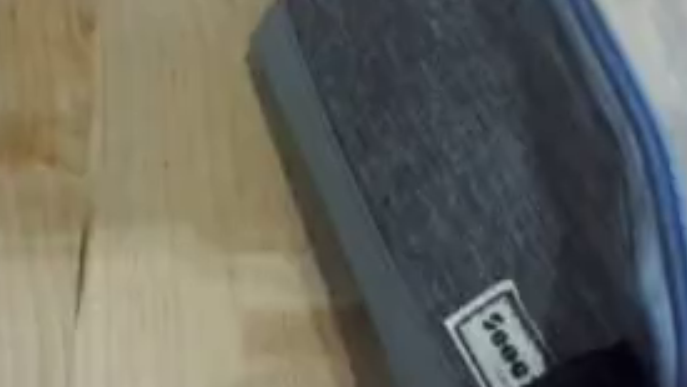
- How far back from the lens is point (98, 288) (millimetres)? Digits only.
= 263
- How far off is point (383, 18) from point (98, 288) (millimetres)? Digits only.
= 109
- Does the camera see point (585, 51) from a shorter distance than point (383, 18)? True or false?
= true
- what is distance of point (246, 38) to the camera
(Unit: millimetres) Digits only.
= 323
- Tell me if point (665, 268) is beyond 300 mm from the camera. True or false?
= false
- What is the distance between the camera and point (146, 233) (millimetres)? Digits only.
= 275
- Can you tell how far point (680, 375) is from the camera (millimetres)? Digits only.
= 165
